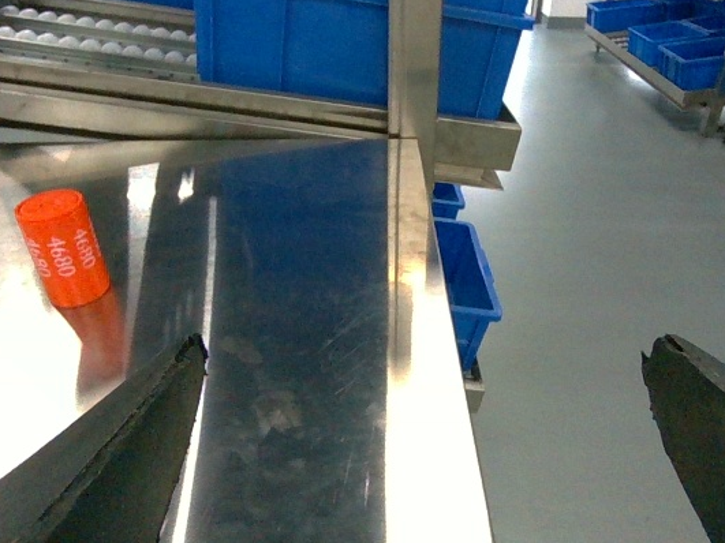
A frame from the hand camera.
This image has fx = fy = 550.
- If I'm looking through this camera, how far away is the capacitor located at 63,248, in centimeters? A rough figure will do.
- Approximately 40 cm
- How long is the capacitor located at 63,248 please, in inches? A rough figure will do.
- Approximately 4 in
